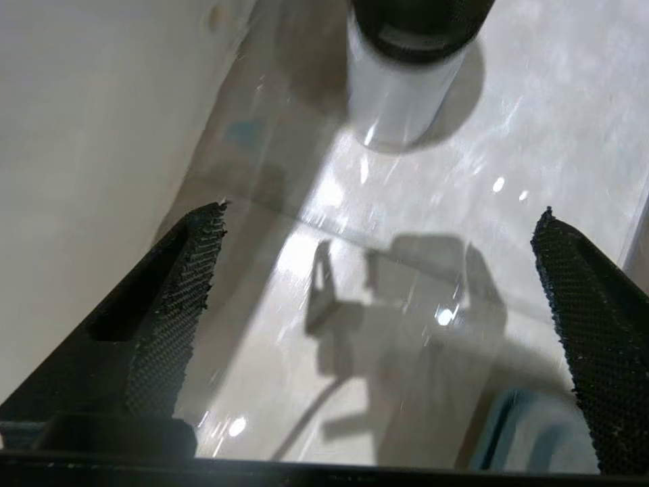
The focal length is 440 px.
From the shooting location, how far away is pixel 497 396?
0.30m

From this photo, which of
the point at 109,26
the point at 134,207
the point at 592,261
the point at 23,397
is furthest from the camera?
the point at 134,207

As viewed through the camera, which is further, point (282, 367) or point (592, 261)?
point (282, 367)

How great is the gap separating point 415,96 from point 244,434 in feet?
0.84

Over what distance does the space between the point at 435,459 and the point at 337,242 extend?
0.17 meters

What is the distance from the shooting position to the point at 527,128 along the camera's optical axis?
0.31m

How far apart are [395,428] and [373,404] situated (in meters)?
0.02

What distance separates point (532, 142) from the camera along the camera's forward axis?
31.3 cm

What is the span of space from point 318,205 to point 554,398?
21.7 cm

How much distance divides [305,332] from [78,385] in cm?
25.4

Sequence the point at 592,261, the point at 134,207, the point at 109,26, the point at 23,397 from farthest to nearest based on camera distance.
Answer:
the point at 134,207 → the point at 109,26 → the point at 592,261 → the point at 23,397

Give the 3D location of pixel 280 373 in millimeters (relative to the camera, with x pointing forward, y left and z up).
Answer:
(316, 31, -94)

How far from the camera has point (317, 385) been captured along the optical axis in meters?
0.31

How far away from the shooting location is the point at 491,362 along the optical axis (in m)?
0.30

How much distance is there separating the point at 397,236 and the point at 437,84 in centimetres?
12.6

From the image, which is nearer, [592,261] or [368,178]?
[592,261]

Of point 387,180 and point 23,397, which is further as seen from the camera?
point 387,180

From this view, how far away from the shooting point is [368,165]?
0.32 m

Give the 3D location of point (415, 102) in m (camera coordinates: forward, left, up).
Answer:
(0.231, -0.049, 0.076)

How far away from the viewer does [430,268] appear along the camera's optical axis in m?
0.31

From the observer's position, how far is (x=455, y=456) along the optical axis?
301 millimetres

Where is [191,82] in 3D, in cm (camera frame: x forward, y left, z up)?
(28.9, 8.8, 10.7)

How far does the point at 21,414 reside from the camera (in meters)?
0.06
